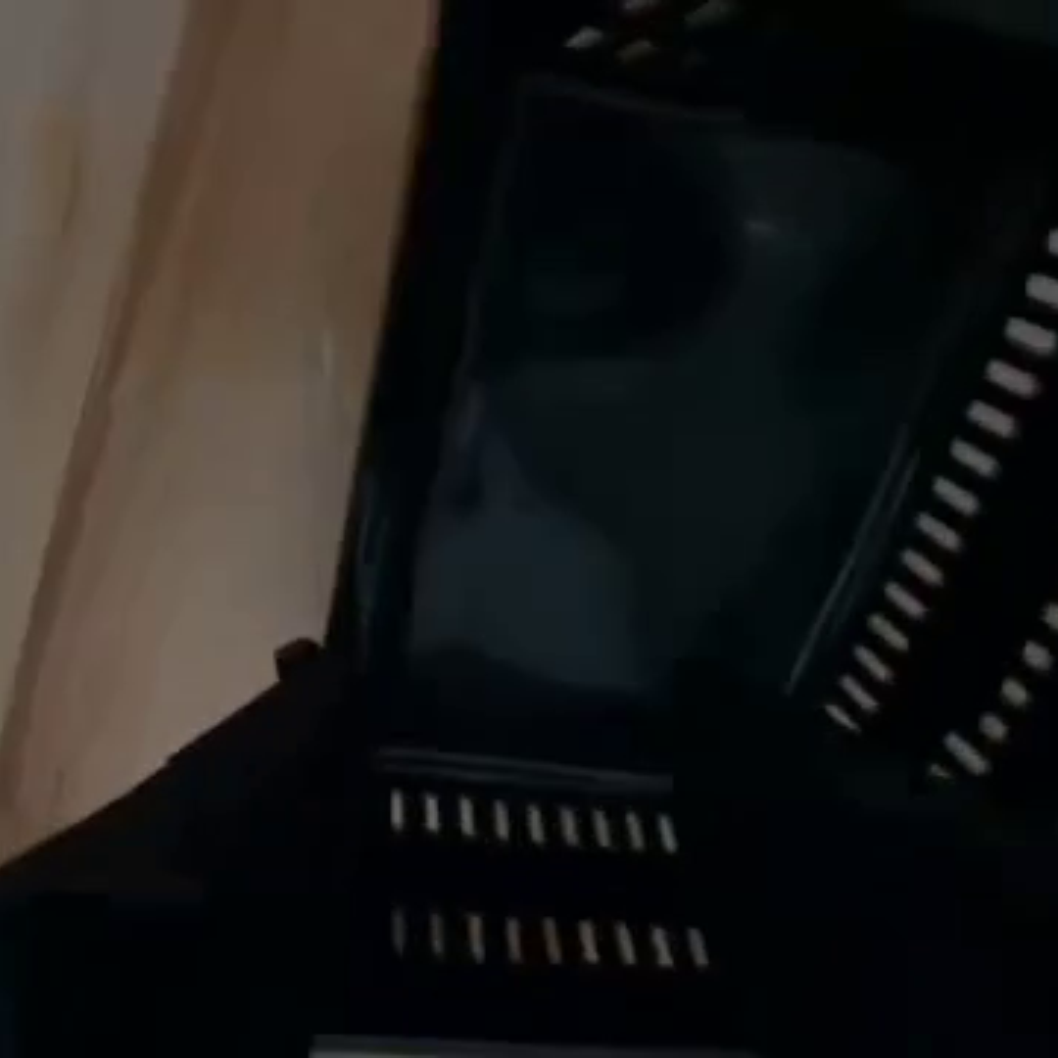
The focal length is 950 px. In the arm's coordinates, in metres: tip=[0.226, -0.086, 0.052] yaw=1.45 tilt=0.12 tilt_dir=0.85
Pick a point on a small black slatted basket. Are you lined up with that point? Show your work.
Small black slatted basket: at (871, 395)
Where the gripper would land: (476, 524)
Gap right in the picture ≈ 0.065 m
Gap up in the picture ≈ 0.020 m
Picture right, in the arm's axes = (cos(yaw), sin(yaw)) = (cos(1.45), sin(1.45)) = (0.121, 0.993)
Picture up, in the arm's axes = (-sin(yaw), cos(yaw)) = (-0.993, 0.121)
Move = gap right * picture right + gap up * picture up = 0.065 * (0.121, 0.993) + 0.020 * (-0.993, 0.121) = (-0.012, 0.067) m
New position = tip + move = (0.226, -0.086) + (-0.012, 0.067) = (0.214, -0.019) m
Distance to move = sqrt((-0.012)^2 + 0.067^2) = 0.068 m
Lined up (within 0.02 m)? 0.068 >= 0.02, so no
